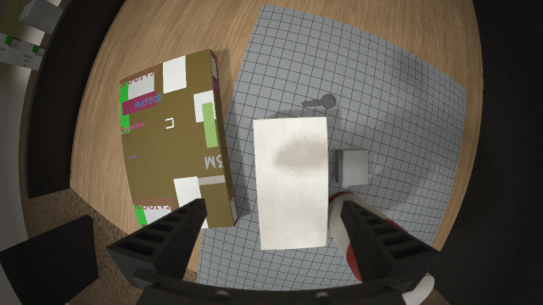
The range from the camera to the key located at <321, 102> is 0.230 meters.
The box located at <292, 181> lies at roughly 0.195 meters from the camera.
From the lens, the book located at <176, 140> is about 0.213 meters away.
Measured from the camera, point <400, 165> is 0.234 meters away.
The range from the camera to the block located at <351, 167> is 0.206 meters.
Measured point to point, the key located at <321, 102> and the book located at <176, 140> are 0.181 meters apart.
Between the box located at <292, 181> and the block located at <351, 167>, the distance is 0.071 meters.
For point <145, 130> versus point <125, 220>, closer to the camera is point <145, 130>.
